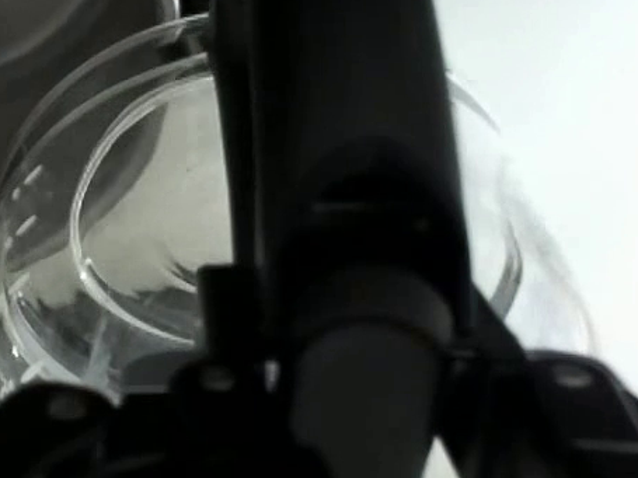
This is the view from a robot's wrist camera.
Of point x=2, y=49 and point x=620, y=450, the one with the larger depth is point x=2, y=49.
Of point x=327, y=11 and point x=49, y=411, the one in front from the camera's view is point x=49, y=411.
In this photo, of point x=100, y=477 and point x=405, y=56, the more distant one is point x=405, y=56.
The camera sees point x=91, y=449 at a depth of 0.113m.
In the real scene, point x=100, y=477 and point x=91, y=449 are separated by 0.004m, point to point.
